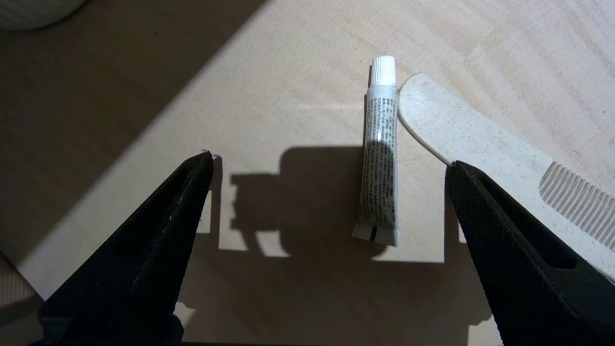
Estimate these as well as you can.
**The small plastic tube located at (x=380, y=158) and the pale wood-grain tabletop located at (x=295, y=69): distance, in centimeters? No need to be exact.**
Approx. 5 cm

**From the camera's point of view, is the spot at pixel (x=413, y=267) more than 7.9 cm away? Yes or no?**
Yes

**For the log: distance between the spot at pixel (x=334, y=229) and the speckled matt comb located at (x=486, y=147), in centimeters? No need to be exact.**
Approx. 7 cm

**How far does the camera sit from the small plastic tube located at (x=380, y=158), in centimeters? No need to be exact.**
Approx. 12 cm

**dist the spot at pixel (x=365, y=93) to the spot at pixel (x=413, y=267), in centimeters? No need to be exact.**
Approx. 7 cm

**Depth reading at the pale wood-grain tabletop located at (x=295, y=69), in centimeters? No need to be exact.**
Approx. 13 cm

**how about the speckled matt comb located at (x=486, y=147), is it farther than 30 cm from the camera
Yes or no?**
No

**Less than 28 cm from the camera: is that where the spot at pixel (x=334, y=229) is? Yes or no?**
Yes

